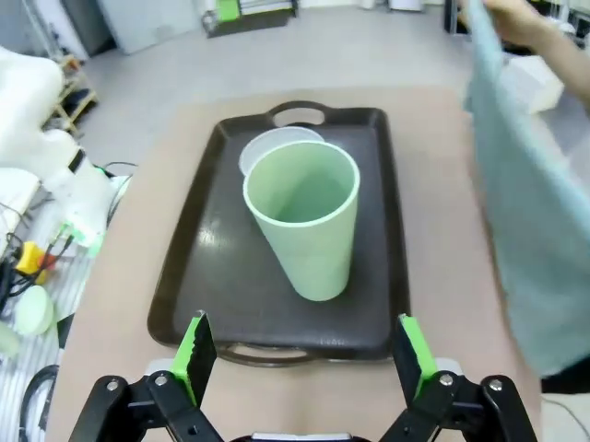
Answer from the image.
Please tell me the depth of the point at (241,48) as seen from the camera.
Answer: 277.4 cm.
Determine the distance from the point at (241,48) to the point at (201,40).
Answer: 71.5 cm.
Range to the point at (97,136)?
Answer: 235.7 cm.
